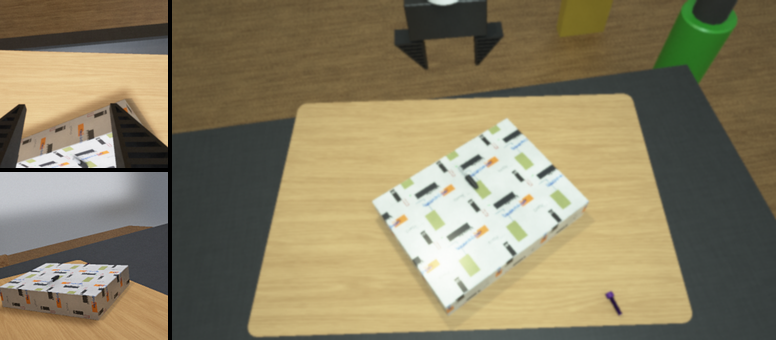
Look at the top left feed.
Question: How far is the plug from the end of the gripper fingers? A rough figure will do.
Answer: About 164 millimetres

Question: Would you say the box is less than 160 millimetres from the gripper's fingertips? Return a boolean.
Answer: True

